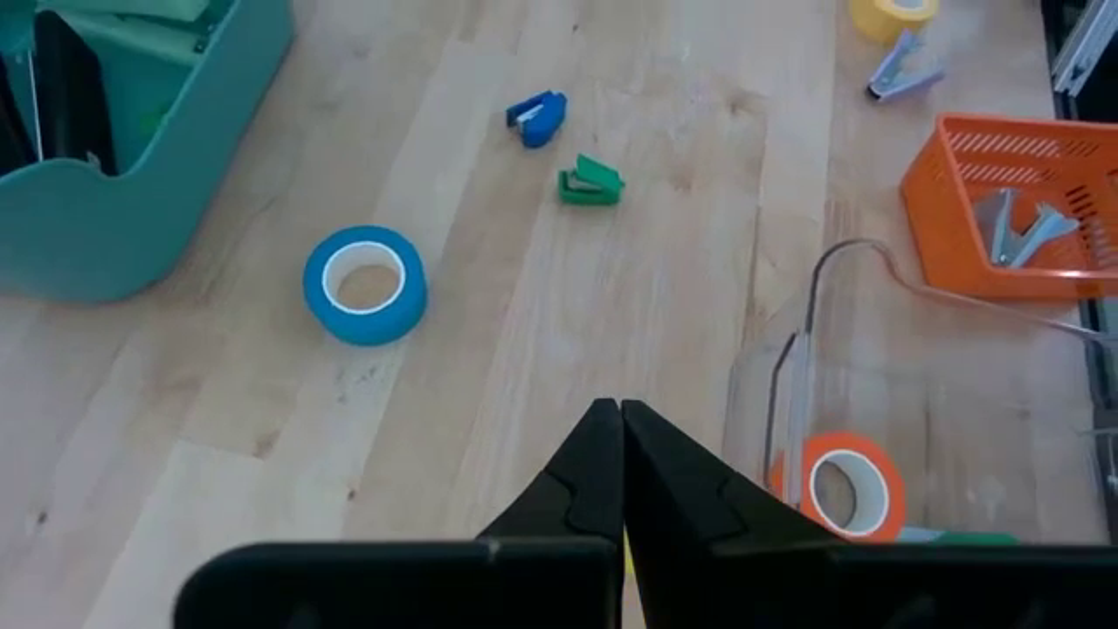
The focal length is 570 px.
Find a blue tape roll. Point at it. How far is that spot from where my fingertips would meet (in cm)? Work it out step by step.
Where the fingertips would meet: pixel (616, 419), depth ≈ 11.0 cm
Blue tape roll: pixel (367, 245), depth ≈ 30.6 cm
Ahead = object depth − fingertip depth = 30.6 − 11.0 = 19.6 cm
Right of the fingertips ≈ -11.6 cm
Down from the fingertips ≈ -6.0 cm
Straight-line distance = √(ahead² + right² + down²) = √(19.6² + (-11.6)² + (-6.0)²) = 23.6 cm
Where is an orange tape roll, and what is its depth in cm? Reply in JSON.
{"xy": [848, 451], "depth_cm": 29.4}
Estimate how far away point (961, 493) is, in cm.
32.4
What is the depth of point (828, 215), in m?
0.382
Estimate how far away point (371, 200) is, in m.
0.342
